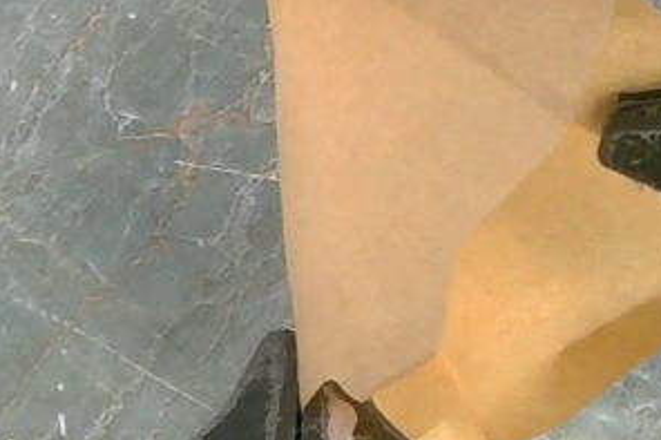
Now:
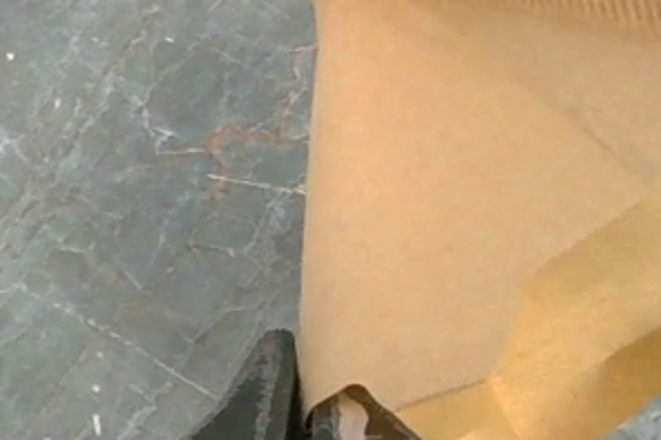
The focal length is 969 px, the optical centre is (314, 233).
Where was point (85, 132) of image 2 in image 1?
[44, 117]
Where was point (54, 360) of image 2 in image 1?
[16, 358]
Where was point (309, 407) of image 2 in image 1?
on the gripper
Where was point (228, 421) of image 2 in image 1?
on the gripper
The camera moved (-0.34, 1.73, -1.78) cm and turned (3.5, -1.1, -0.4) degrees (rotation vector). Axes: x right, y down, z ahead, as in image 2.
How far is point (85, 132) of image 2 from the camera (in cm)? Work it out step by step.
Same point in image 1: (44, 117)
Lens distortion: small
With the camera's turn undone = (44, 117) rotated by (-3.5, 1.1, 0.4) degrees = (66, 175)
Parallax in y = 175 - 132 = 43 px
Pixels from centre = 175 - 233 = -58 px
Depth = (focal length * move down - pixels from centre * move ahead) / parallax = (969 * 1.73 - (-58) * (-1.78)) / 43 = (1676.37 - 103.24) / 43 = 1573.13 / 43 = 36.6 cm
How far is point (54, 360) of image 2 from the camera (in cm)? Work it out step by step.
Same point in image 1: (16, 358)
Lens distortion: small
With the camera's turn undone = (16, 358) rotated by (-3.5, 1.1, 0.4) degrees = (32, 416)
Parallax in y = 416 - 360 = 56 px
Pixels from centre = 416 - 233 = 183 px
Depth = (focal length * move down - pixels from centre * move ahead) / parallax = (969 * 1.73 - 183 * (-1.78)) / 56 = (1676.37 - (-325.74)) / 56 = 2002.11 / 56 = 35.8 cm
